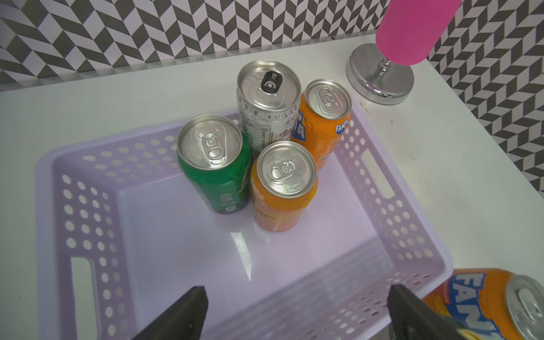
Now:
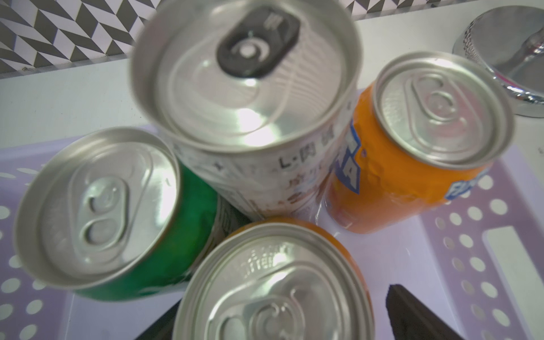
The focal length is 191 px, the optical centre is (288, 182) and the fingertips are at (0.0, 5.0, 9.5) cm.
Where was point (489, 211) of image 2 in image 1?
[360, 144]
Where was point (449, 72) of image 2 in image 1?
[330, 86]
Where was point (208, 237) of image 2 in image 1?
[249, 158]
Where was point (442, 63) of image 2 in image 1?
[328, 83]
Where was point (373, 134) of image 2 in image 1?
[307, 111]
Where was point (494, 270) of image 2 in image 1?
[368, 172]
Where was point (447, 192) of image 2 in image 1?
[335, 130]
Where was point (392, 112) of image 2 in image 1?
[312, 102]
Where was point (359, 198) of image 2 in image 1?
[307, 143]
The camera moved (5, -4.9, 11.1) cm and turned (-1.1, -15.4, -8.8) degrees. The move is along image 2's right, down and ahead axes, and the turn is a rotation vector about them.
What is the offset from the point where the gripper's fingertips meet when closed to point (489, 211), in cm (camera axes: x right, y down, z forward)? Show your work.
In image 1: (360, 144)
Lens distortion: small, but non-square pixels can throw off triangulation
Depth by eye: about 12.5 cm
Right of the camera: about 13.2 cm
Down from the camera: about 1.7 cm
Offset = (right, down, depth) - fingertips = (13.2, 1.7, 12.5) - (0.0, 5.0, 9.5) = (13.2, -3.3, 3.0) cm
Between the fingers? no
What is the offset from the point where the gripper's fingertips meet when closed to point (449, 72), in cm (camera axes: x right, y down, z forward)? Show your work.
In image 1: (330, 86)
Lens distortion: small
With the camera's turn undone = (330, 86) rotated by (1.1, 15.4, 8.8) degrees = (407, 83)
Disparity in x = 407 - 449 = -42 px
Pixels from centre = 407 - 288 = 119 px
Depth = (focal length * move right - pixels from centre * move ahead) / disparity = (191 * 5 - 119 * 11.1) / (-42) = (955 - 1320.9) / (-42) = -365.9 / (-42) = 8.7 cm
Right of the camera: about 7.3 cm
Down from the camera: about -4.7 cm
Offset = (right, down, depth) - fingertips = (7.3, -4.7, 8.7) - (0.0, 5.0, 9.5) = (7.3, -9.7, -0.8) cm
Between the fingers? no
